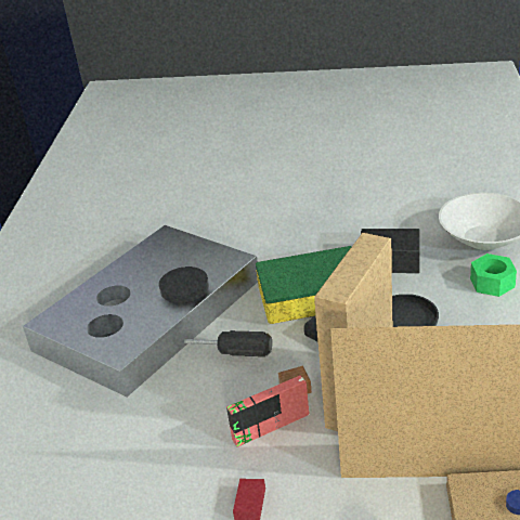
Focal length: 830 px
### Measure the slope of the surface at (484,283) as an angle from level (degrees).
89°

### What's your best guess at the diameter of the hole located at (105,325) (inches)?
1.3 inches

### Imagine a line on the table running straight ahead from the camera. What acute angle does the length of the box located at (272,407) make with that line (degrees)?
68°

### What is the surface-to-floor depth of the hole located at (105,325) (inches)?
0.9 inches

